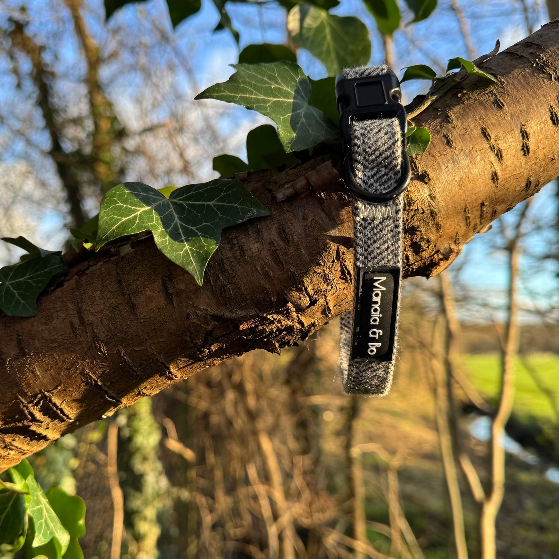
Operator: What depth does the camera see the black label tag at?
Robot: It's 0.225 m away.
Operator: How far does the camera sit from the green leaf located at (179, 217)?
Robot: Around 0.229 m.
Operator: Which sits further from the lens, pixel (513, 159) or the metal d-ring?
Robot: That's pixel (513, 159).
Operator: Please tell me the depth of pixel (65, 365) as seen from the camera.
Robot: Somewhere near 0.232 m.
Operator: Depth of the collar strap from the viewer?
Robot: 0.213 m from the camera.
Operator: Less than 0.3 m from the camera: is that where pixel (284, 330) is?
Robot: Yes
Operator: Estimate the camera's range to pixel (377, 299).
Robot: 0.221 m or so.
